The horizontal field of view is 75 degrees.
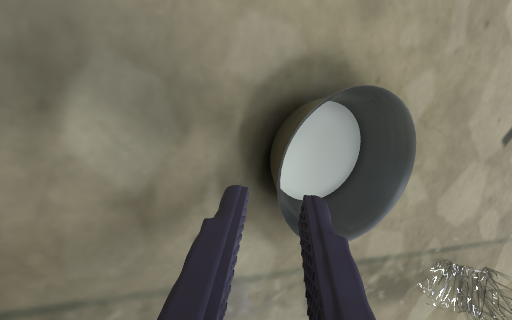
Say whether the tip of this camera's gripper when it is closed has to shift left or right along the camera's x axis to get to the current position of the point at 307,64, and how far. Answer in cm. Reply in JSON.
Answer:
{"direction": "right", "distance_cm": 2.5}

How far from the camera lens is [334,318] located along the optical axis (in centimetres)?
8.7

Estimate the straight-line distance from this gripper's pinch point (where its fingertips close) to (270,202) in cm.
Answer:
8.0

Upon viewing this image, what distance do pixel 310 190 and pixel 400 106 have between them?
0.09 m

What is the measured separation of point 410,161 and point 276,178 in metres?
0.10

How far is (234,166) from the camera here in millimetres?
224

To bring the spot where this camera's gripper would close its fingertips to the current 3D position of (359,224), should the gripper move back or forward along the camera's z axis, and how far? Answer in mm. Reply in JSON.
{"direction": "forward", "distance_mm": 76}

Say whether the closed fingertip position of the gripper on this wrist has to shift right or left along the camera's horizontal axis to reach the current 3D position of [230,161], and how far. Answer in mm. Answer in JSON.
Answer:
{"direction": "left", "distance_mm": 26}

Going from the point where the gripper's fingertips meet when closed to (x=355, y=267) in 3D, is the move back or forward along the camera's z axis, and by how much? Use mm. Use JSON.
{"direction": "back", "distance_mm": 58}

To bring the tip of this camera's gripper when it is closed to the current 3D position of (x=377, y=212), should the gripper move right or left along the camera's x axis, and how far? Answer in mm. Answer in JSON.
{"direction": "right", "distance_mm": 81}

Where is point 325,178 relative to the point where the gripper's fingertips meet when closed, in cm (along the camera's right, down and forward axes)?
(4.5, -0.8, 9.3)

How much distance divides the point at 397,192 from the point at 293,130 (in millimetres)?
103

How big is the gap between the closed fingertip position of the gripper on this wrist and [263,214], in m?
0.08

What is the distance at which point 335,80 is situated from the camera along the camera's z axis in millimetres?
235

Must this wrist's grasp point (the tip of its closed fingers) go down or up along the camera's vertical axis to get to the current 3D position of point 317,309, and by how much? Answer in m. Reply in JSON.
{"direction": "down", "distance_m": 0.020}

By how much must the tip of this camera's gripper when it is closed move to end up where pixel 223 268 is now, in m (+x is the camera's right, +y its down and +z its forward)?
(-0.019, 0.010, -0.066)

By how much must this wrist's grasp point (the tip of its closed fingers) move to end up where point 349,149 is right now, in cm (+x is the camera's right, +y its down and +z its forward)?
(6.4, -3.1, 9.3)

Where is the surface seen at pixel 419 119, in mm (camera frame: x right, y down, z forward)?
(139, -34, 282)

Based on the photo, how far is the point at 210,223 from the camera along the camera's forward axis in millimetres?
124

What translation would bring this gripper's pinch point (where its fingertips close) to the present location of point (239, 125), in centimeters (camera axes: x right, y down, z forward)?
(-2.0, -4.5, 4.9)
